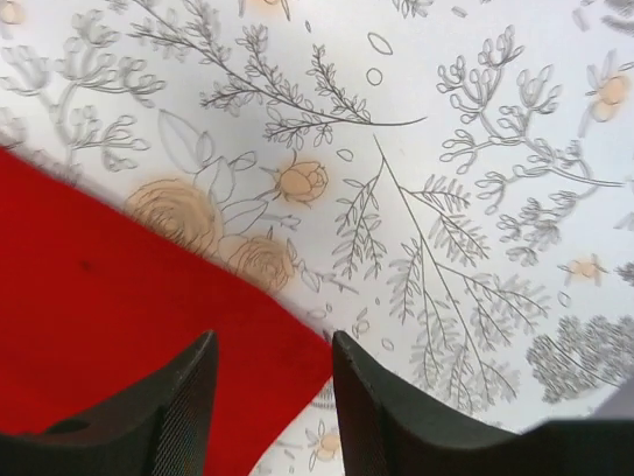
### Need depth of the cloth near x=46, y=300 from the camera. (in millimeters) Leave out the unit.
189

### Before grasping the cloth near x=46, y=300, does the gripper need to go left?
Yes

